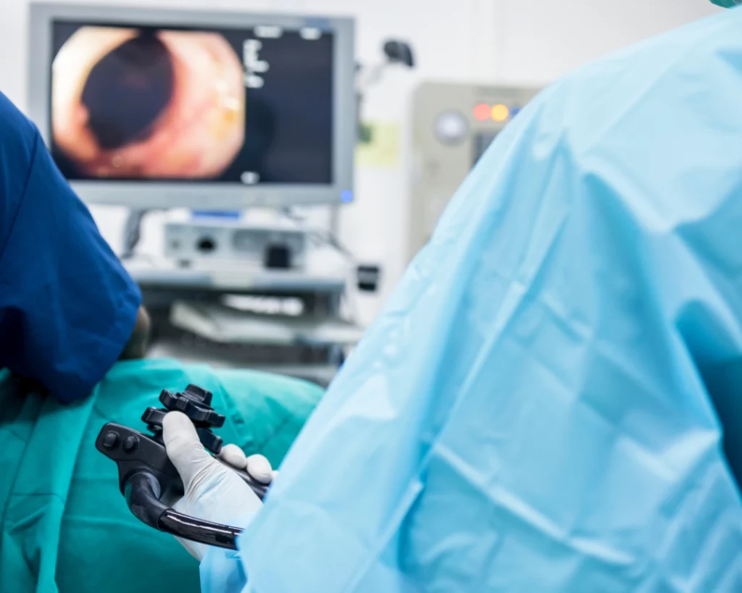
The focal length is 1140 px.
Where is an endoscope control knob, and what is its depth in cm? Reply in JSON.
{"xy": [201, 431], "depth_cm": 92.5}
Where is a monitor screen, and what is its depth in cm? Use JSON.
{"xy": [191, 103], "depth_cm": 185.3}
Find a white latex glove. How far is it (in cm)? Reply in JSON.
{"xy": [210, 477], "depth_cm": 87.8}
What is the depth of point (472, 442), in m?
0.68
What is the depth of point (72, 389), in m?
1.00
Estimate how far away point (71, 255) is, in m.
0.99
